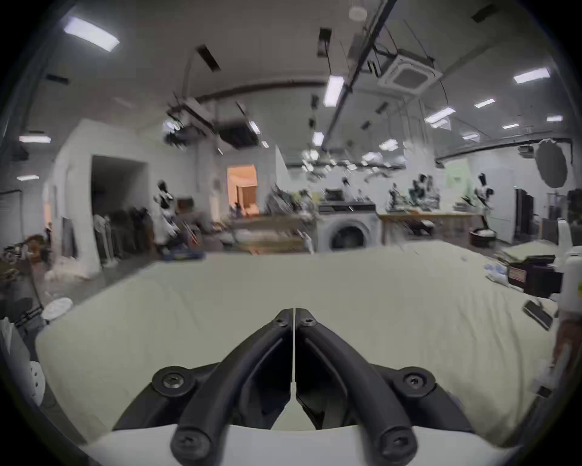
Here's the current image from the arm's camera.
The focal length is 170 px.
[request] distance camera pixel column 196, row 133
Reply in plain English.
[reply] The depth is 4.56m.
[request] pixel column 217, row 311 or pixel column 184, row 344 nearer to camera
Reply in plain English.
[reply] Going with pixel column 184, row 344.
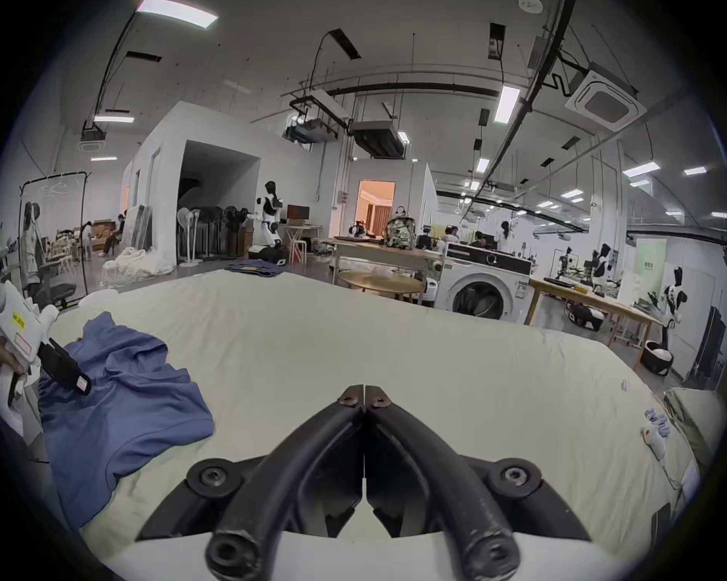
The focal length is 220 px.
[request] distance camera pixel column 348, row 340
Reply in plain English.
[reply] The depth is 0.55m.
[request] pixel column 437, row 133 or pixel column 523, row 130 nearer to camera
Reply in plain English.
[reply] Going with pixel column 523, row 130.
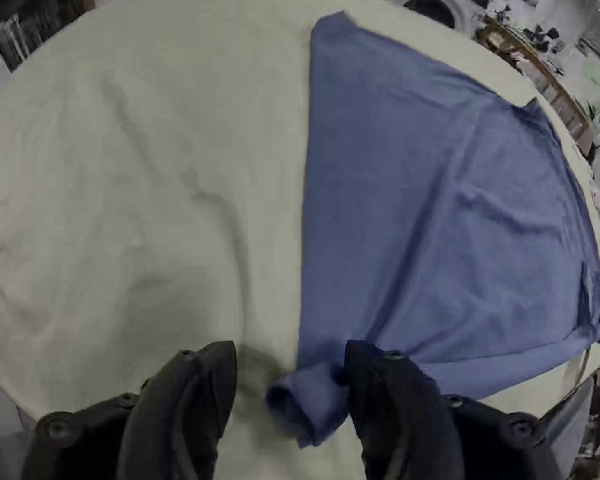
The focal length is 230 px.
[request] distance camera pixel column 344, row 52
Reply in plain English.
[reply] The depth is 0.21m.
[request] pixel column 441, row 133 or pixel column 198, row 149 nearer to camera
Reply in plain English.
[reply] Going with pixel column 198, row 149.
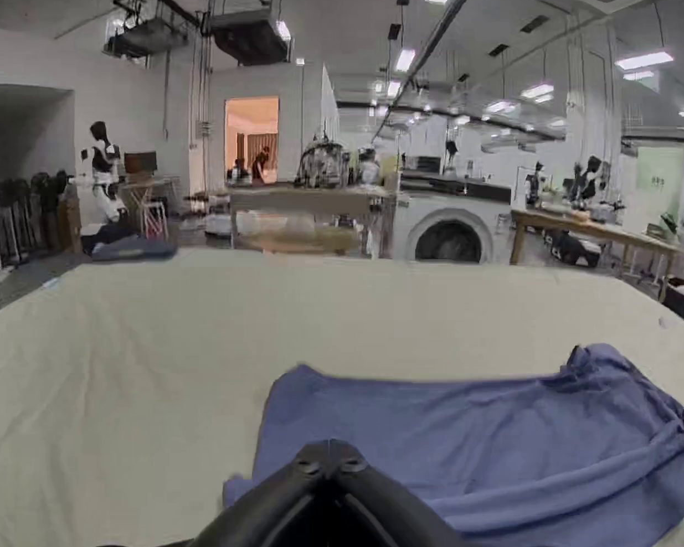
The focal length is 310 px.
[request] distance camera pixel column 361, row 112
Reply in plain English.
[reply] The depth is 7.50m.
[request] pixel column 55, row 284 or pixel column 569, row 261 nearer to camera
Reply in plain English.
[reply] Going with pixel column 55, row 284.
